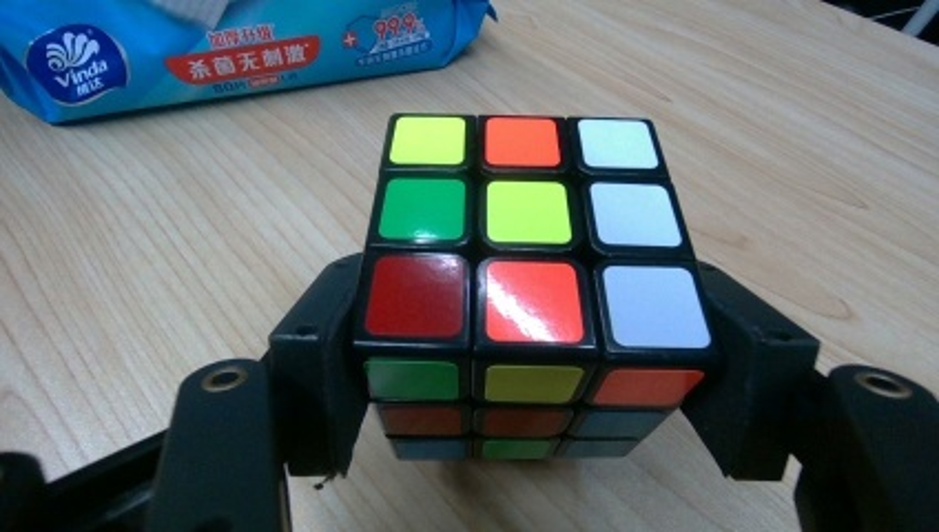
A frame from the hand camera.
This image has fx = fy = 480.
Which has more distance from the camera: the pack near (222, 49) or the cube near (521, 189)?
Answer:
The pack
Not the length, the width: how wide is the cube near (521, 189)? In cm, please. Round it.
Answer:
5 centimetres
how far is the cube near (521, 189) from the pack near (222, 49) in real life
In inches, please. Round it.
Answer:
7 inches
